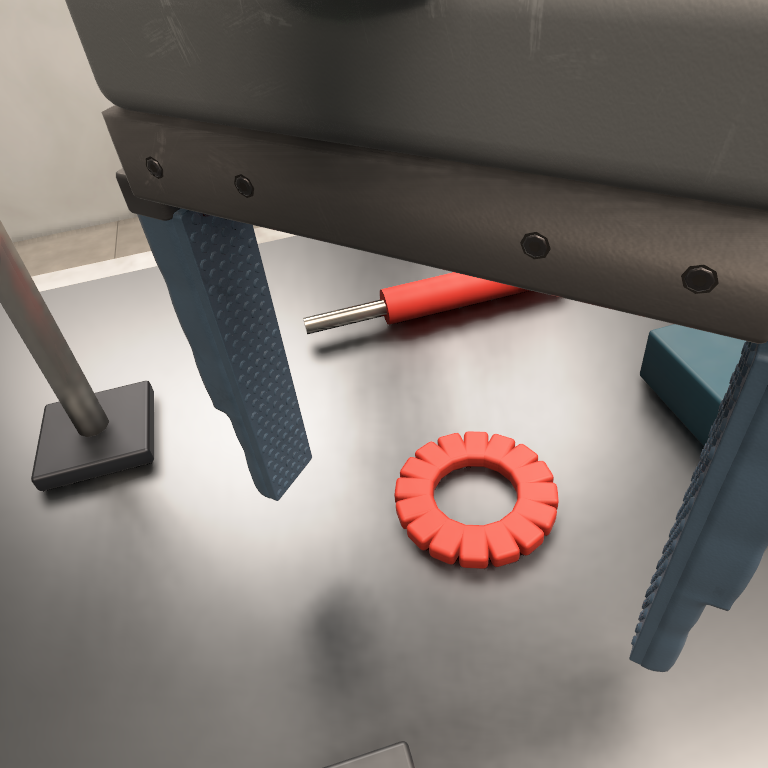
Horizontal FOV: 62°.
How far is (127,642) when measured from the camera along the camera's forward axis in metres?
0.247

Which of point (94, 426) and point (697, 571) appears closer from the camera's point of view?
point (697, 571)

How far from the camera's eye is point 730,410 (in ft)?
0.393

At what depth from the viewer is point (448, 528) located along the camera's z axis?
26.3 centimetres

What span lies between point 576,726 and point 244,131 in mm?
205

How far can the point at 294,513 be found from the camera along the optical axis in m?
0.286

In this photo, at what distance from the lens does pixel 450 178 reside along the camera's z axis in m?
0.100

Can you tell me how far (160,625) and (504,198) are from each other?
22.4 centimetres

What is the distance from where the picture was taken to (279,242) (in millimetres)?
471

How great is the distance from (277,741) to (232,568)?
7.3 centimetres

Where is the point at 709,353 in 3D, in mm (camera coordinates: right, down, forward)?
(149, -14, 294)

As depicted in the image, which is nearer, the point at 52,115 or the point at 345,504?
the point at 345,504

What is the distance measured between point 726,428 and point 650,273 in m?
0.042

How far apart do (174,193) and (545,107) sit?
3.29 inches

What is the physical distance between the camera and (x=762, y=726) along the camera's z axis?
205 millimetres

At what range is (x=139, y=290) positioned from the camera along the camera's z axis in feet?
1.441

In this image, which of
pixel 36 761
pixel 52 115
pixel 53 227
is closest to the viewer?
pixel 36 761

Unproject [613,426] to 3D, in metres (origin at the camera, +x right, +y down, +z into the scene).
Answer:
(0.110, 0.020, 0.306)

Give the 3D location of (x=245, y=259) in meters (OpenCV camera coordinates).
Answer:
(-0.040, -0.036, 0.185)

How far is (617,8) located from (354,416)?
10.42 inches

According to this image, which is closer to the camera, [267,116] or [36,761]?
[267,116]

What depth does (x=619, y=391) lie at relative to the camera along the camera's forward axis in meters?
0.323

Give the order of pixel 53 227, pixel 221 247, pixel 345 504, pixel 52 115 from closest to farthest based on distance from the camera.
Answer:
1. pixel 221 247
2. pixel 345 504
3. pixel 52 115
4. pixel 53 227
